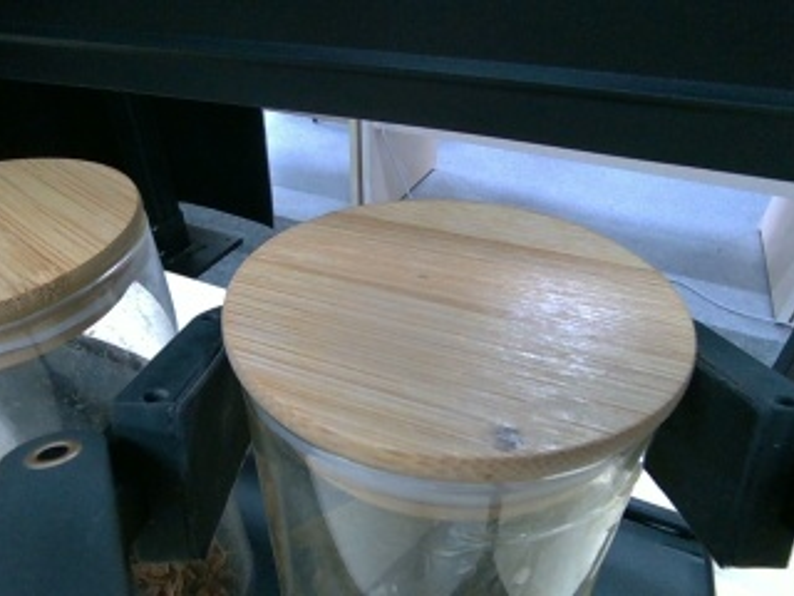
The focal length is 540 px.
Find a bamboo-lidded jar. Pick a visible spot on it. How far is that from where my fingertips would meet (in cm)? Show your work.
Where the fingertips would meet: at (429, 329), depth ≈ 11.2 cm
Bamboo-lidded jar: at (457, 373), depth ≈ 5.7 cm
Forward = object depth - fingertip depth = 5.7 - 11.2 = -5.5 cm
Right of the fingertips ≈ -0.1 cm
Down from the fingertips ≈ 0.1 cm
Distance = sqrt(forward^2 + right^2 + down^2) = sqrt((-5.5)^2 + (-0.1)^2 + 0.1^2) = 5.5 cm
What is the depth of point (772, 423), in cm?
6.5
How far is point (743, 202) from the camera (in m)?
1.913
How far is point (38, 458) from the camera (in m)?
0.064
